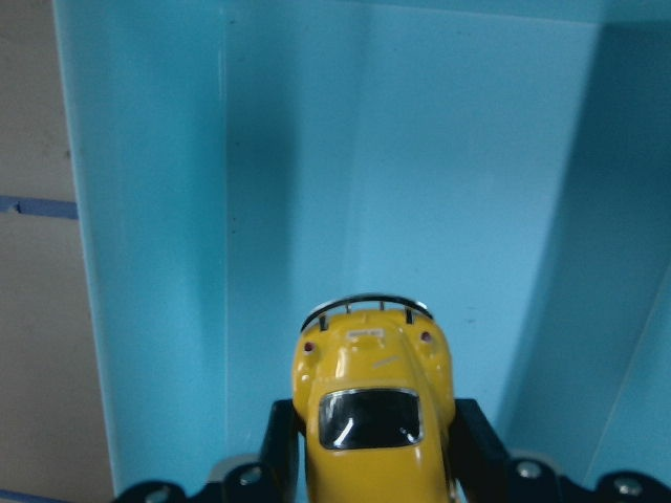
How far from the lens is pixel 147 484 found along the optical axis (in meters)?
0.104

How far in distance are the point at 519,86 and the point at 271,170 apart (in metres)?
0.120

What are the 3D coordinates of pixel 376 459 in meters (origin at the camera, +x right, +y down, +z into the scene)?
(0.009, 0.052, 0.120)

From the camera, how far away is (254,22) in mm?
215

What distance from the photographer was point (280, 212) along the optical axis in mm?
248

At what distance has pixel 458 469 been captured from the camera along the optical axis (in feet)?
0.473

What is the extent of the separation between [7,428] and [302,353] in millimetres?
321

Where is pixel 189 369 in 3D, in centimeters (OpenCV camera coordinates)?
(-7.7, 6.1, 24.3)

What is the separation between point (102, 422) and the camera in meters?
0.330

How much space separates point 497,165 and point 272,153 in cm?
10.7

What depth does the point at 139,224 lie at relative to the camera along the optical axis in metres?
0.180

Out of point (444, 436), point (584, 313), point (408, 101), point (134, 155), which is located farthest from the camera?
point (584, 313)

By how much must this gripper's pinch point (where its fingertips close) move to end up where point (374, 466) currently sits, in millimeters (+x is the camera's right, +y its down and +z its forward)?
(-3, -6, -40)

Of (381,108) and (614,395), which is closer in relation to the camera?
(381,108)

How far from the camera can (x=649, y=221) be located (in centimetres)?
22.3

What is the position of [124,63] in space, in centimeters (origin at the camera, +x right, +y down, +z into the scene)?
(-7.0, -6.0, 15.7)

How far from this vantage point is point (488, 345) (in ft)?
0.853

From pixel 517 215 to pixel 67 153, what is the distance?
232mm

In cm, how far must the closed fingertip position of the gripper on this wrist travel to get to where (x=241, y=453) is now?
18.8

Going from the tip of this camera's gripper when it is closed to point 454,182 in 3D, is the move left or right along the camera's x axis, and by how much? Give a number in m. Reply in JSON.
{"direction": "right", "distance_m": 0.042}

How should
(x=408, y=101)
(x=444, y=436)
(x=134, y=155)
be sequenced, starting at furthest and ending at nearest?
(x=408, y=101) > (x=134, y=155) > (x=444, y=436)

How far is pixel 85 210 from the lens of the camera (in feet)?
0.494

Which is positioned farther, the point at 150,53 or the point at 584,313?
the point at 584,313

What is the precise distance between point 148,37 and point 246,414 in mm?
223

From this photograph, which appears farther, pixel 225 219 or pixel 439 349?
pixel 225 219

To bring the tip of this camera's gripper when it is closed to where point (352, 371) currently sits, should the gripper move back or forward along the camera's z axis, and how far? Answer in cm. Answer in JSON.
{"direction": "back", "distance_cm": 2.9}

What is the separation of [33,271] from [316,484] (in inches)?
9.73
